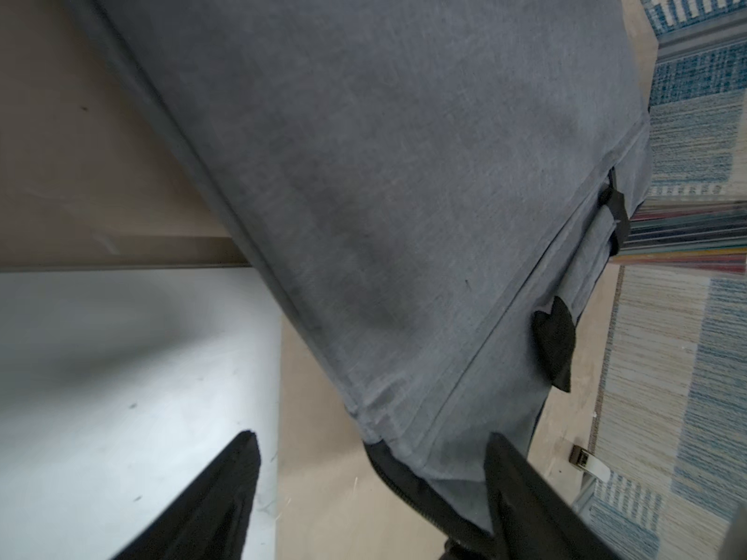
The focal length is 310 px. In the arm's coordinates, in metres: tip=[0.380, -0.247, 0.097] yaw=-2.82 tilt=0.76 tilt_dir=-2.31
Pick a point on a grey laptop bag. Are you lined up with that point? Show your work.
Grey laptop bag: pixel (400, 193)
Spot straight below the gripper: (283, 370)
Offset right in the picture ≈ 0.027 m
Offset up in the picture ≈ 0.074 m
Picture right, in the arm's axes = (cos(yaw), sin(yaw)) = (cos(-2.82), sin(-2.82)) = (-0.949, -0.316)
Picture up, in the arm's axes = (-sin(yaw), cos(yaw)) = (0.316, -0.949)
Move = offset right · picture right + offset up · picture up = 0.027 · (-0.949, -0.316) + 0.074 · (0.316, -0.949) = (-0.002, -0.079) m
Target = tip + move = (0.380, -0.247) + (-0.002, -0.079) = (0.378, -0.326) m
Length of the move = √((-0.002)² + (-0.079)²) = 0.079 m
Lined up (within 0.02 m)? 0.079 ≥ 0.02, so no
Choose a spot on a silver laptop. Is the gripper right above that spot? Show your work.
Silver laptop: pixel (86, 388)
Spot straight below the gripper: (283, 370)
Offset right in the picture ≈ -0.069 m
Offset up in the picture ≈ 0.015 m (measured parallel to the ground, though from here the point appears below the landing spot)
Picture right, in the arm's axes = (cos(yaw), sin(yaw)) = (cos(-2.82), sin(-2.82)) = (-0.949, -0.316)
Picture up, in the arm's axes = (-sin(yaw), cos(yaw)) = (0.316, -0.949)
Move = offset right · picture right + offset up · picture up = -0.069 · (-0.949, -0.316) + 0.015 · (0.316, -0.949) = (0.070, 0.008) m
Target = tip + move = (0.380, -0.247) + (0.070, 0.008) = (0.450, -0.239) m
Length of the move = √(0.070² + 0.008²) = 0.070 m
Lined up (within 0.02 m)? 0.070 ≥ 0.02, so no
